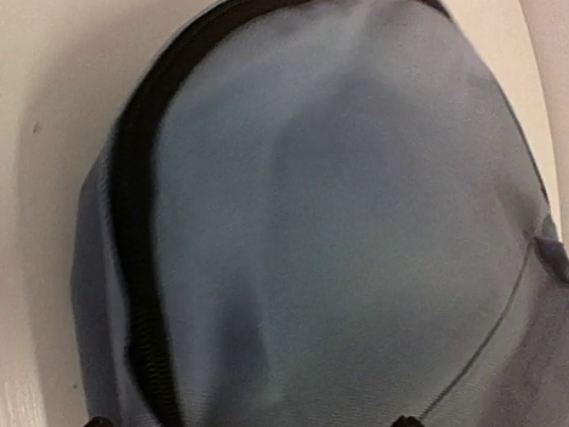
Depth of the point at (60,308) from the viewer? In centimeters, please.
16.1 cm
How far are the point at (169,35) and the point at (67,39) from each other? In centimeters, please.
5.7 cm
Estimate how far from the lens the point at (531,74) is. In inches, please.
24.0 in
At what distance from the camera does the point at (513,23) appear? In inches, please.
23.4 in
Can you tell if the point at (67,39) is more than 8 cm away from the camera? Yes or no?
yes
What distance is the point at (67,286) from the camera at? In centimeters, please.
16.5 cm
